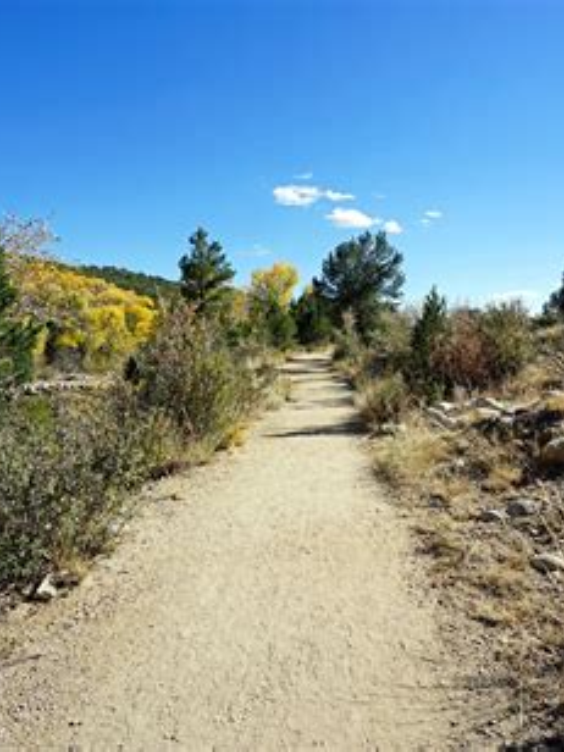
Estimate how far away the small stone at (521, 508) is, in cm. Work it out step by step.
Endpoints: (506, 507), (541, 506)
True span: about 29.2 cm
Span in the image = sqrt((541 - 506)^2 + (507 - 506)^2) = 35 px
Focal length: about 560 px
Depth = focal length * true span / span in the image = 560 * 29.2 / 35 = 467.2 cm
